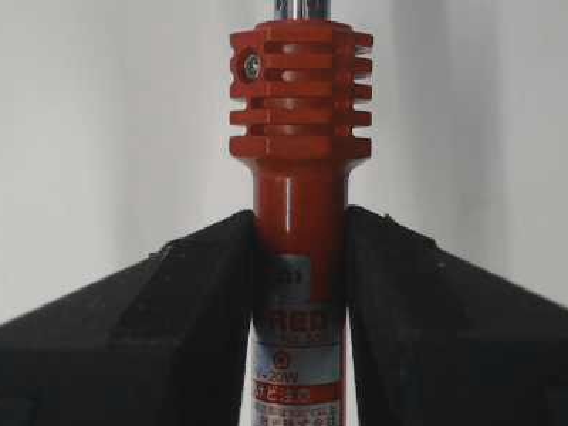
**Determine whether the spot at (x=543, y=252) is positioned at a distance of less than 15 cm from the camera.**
No.

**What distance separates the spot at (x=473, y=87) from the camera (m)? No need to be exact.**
0.22 m.

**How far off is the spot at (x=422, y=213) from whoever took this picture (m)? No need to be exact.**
0.23 m.

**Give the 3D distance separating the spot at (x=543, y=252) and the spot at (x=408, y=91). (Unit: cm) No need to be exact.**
6 cm.

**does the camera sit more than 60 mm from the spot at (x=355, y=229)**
Yes.

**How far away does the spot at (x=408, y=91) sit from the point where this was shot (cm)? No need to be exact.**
22 cm.

